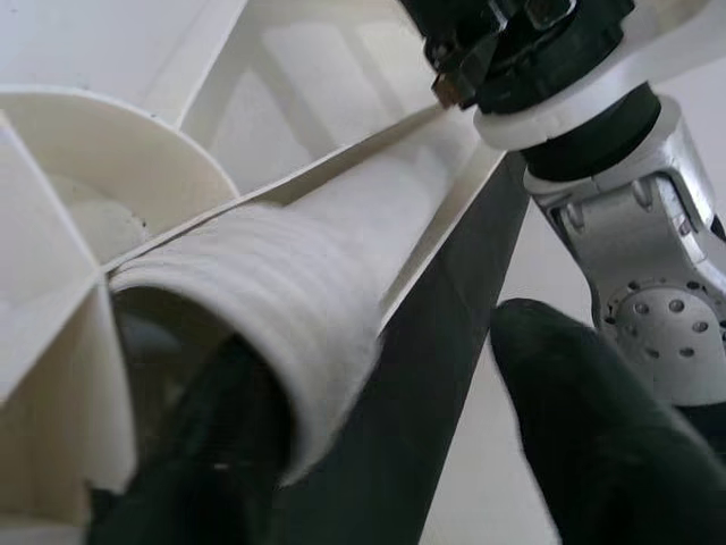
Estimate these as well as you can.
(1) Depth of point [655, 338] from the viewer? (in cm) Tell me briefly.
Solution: The depth of point [655, 338] is 18.9 cm.
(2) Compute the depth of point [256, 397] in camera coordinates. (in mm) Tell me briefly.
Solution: Point [256, 397] sits 68 mm from the camera.
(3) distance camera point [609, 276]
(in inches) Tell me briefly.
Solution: In camera coordinates, point [609, 276] has a depth of 7.4 in.
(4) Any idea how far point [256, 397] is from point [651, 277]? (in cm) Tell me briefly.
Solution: distance from point [256, 397] to point [651, 277] is roughly 17.2 cm
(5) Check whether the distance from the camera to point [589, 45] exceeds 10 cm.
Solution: Yes
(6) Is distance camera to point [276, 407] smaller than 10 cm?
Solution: Yes
